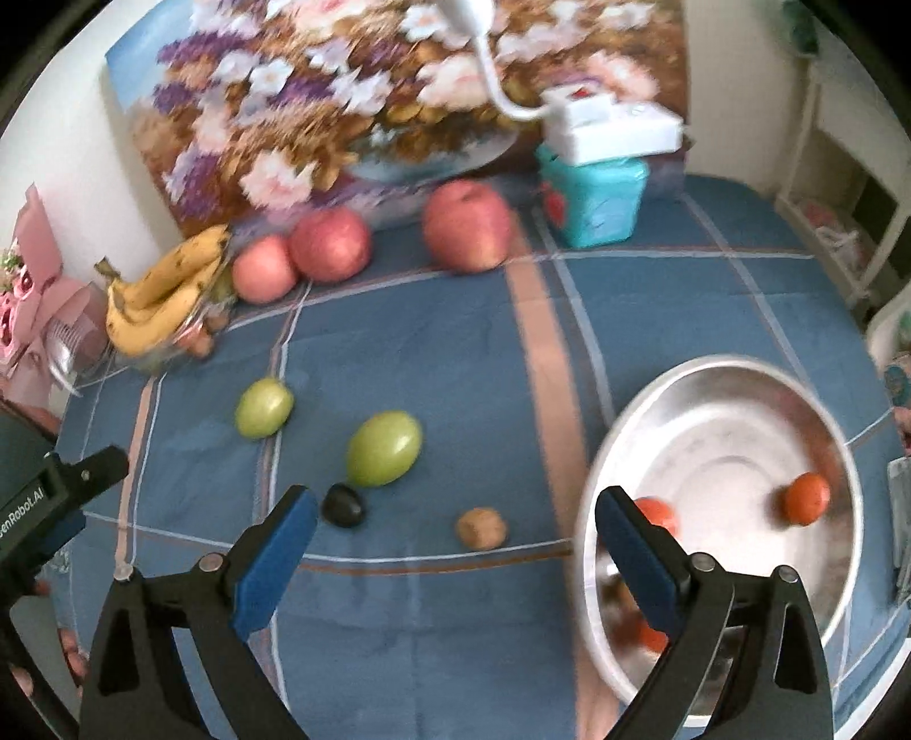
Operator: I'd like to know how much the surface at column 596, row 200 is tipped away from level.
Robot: 89 degrees.
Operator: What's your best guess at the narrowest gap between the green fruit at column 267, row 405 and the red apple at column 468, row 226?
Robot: 15 centimetres.
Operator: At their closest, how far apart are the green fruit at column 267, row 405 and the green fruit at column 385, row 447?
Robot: 7 centimetres.
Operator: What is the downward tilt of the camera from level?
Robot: 59 degrees.
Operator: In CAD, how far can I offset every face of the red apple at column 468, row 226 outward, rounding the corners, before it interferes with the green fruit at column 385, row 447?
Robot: 13 centimetres.
